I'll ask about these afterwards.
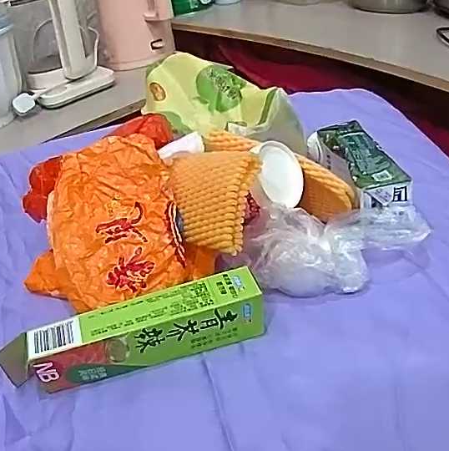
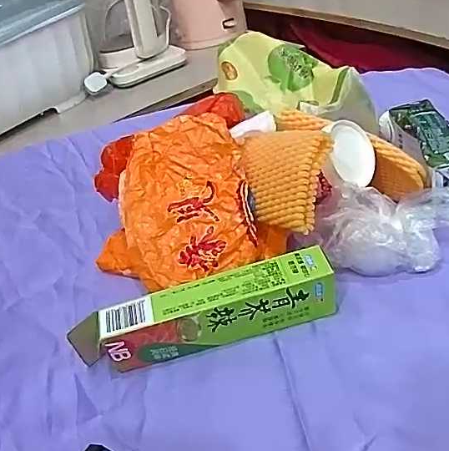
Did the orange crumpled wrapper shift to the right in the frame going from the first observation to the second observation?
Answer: yes
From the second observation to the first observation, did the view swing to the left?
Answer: no
